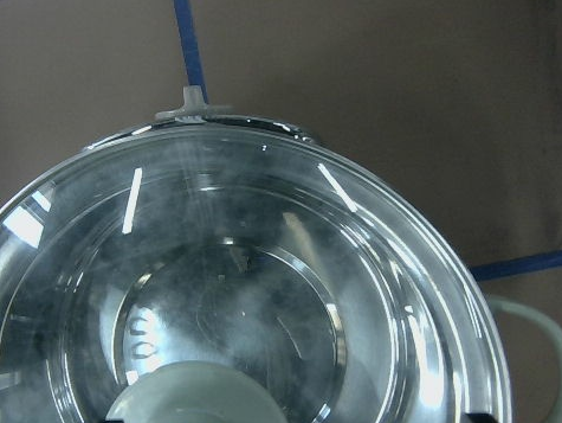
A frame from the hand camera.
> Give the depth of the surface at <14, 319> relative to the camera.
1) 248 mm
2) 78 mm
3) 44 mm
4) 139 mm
1)
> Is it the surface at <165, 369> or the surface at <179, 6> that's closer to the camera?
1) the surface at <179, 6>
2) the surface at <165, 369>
2)
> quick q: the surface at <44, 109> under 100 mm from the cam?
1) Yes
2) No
2)
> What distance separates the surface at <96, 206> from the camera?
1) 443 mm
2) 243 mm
2)
